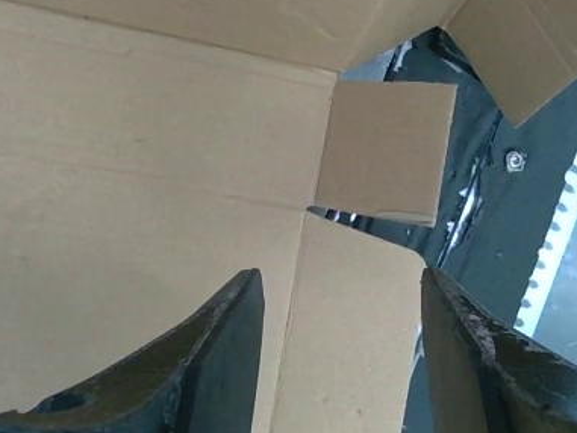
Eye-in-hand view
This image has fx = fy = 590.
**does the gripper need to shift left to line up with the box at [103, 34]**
yes

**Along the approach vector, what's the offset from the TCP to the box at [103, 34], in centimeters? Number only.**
12.7

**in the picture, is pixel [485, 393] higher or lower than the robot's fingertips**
lower

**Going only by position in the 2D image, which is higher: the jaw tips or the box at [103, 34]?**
the box at [103, 34]

